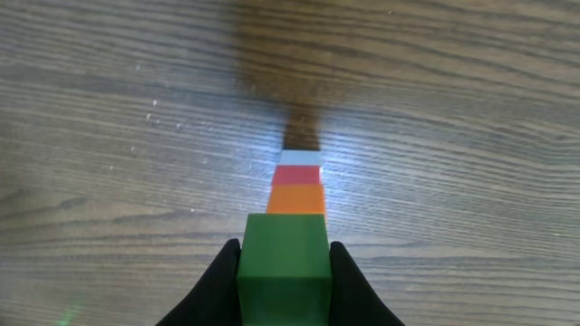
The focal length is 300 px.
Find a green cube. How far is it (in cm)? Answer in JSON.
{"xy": [285, 274], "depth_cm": 8.2}
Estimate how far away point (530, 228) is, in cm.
21.1
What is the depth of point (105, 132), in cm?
20.2
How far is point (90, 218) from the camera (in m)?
0.23
